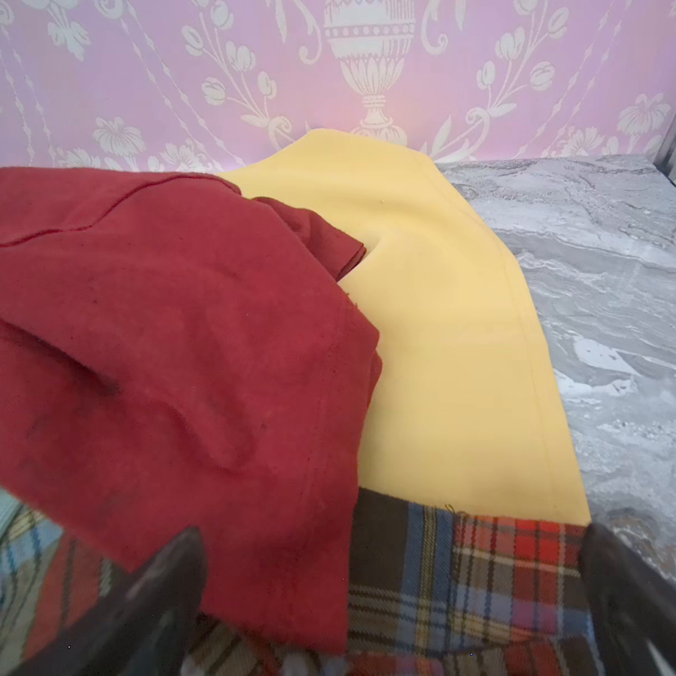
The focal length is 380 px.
Which side should I shove the cloth at (110, 332) from, right or left, so it slides out of the frame across the more distant side edge?
left
If the gripper is at the image centre, which way, left or right, must it move in the image to reach the plaid shirt at (466, 592)?
right
